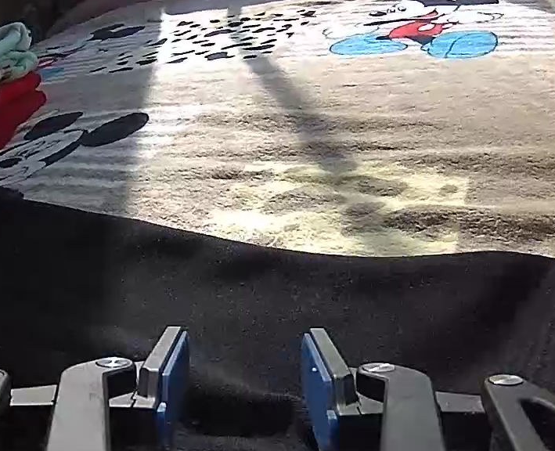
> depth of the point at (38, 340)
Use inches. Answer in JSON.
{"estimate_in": 8.4}
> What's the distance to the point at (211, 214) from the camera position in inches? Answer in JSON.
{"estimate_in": 13.5}
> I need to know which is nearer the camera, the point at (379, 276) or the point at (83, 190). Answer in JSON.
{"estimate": "point at (379, 276)"}
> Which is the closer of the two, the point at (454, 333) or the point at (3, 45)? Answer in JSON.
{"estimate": "point at (454, 333)"}
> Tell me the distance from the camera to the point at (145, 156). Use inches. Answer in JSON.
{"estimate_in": 16.8}
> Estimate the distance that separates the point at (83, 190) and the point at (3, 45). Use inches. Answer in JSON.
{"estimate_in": 11.1}
